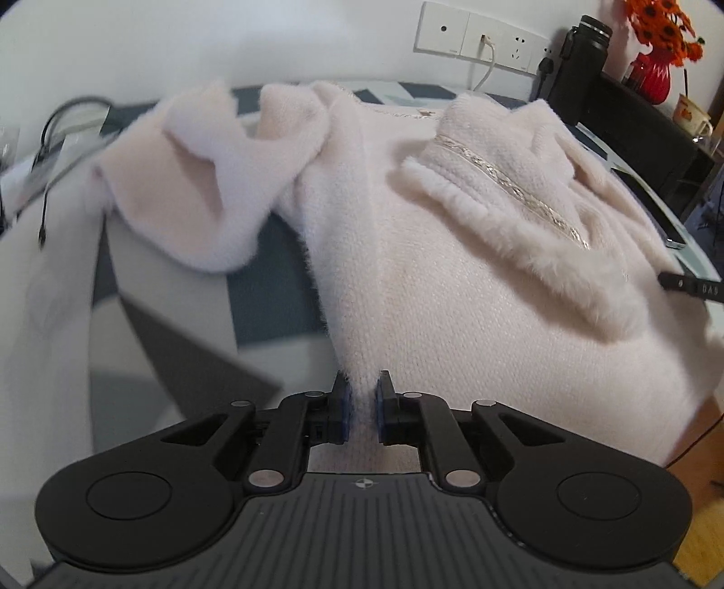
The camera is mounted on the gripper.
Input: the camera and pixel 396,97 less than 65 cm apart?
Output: yes
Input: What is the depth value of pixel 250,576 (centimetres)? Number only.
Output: 3.5
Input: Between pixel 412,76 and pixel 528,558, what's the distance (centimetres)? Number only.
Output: 60.8
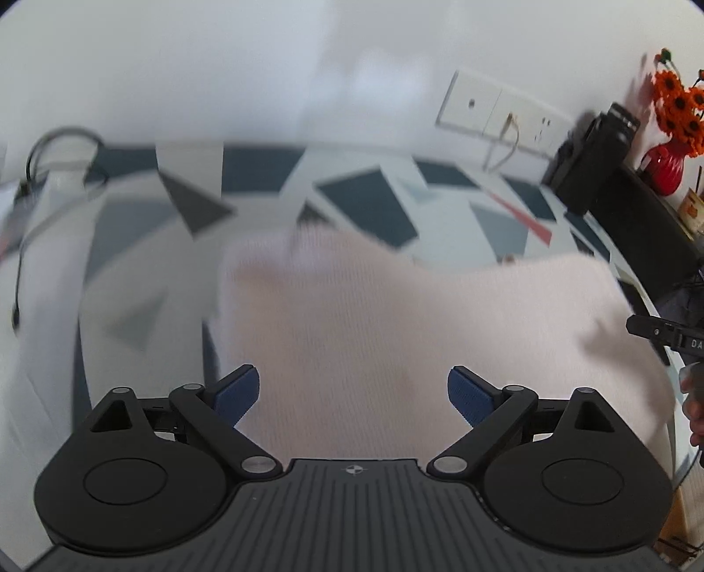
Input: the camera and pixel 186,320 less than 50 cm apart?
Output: yes
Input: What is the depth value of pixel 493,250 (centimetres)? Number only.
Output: 36.6
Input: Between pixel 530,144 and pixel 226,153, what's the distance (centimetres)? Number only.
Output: 50.4
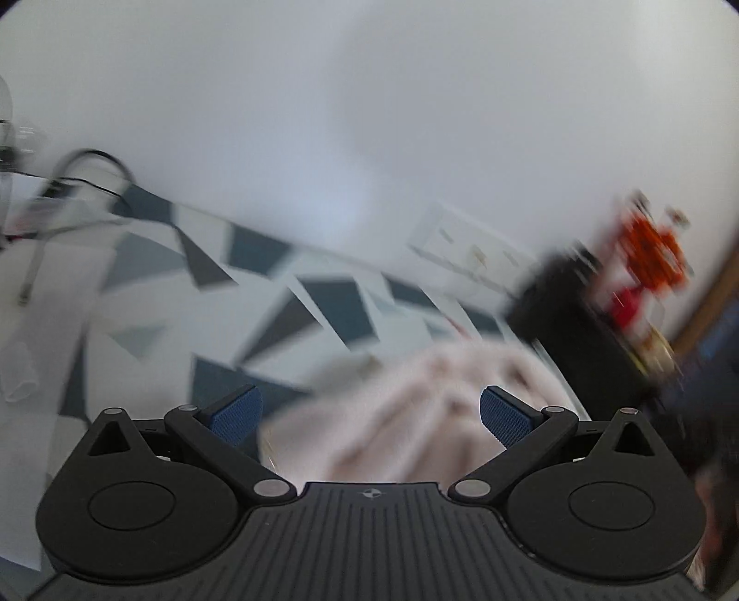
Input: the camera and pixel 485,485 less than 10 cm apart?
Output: yes
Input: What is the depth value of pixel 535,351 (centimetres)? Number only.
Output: 71.9
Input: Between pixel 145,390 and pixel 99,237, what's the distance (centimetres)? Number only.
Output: 24.0
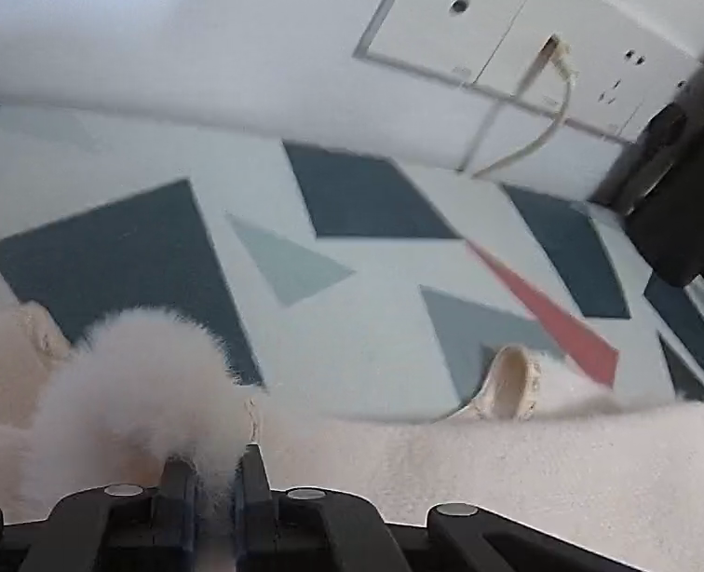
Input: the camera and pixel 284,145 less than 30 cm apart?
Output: no
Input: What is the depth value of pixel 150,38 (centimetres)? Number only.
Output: 31.6
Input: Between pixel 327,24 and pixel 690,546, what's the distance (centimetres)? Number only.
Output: 31.5
